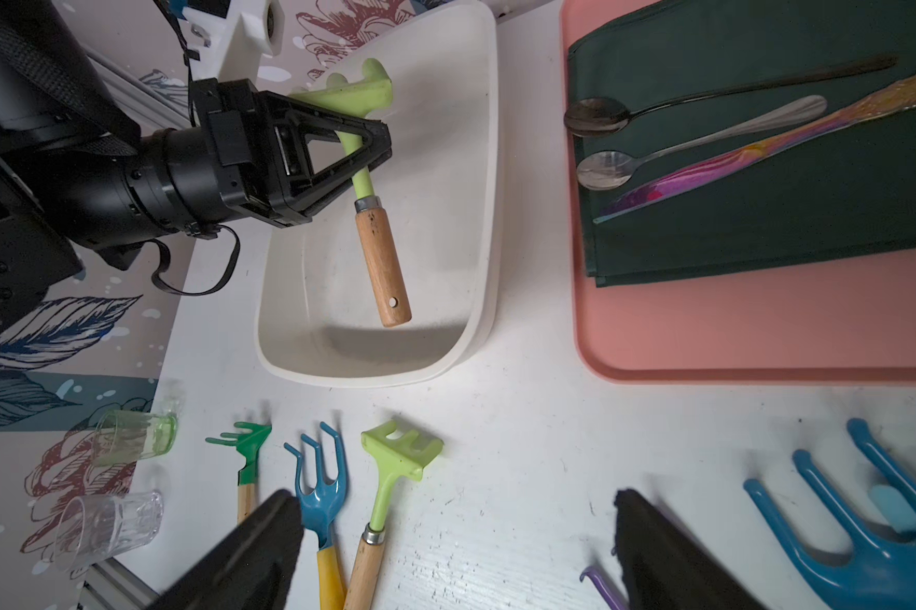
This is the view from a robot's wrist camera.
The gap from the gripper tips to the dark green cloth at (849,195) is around 306 millimetres.
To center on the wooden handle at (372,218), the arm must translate left.
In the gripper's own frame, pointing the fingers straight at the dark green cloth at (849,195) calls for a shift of 251 millimetres right and 48 millimetres up.
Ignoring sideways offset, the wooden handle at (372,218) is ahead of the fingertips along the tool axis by 178 millimetres.
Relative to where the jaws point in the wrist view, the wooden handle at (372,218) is 31 millimetres up.
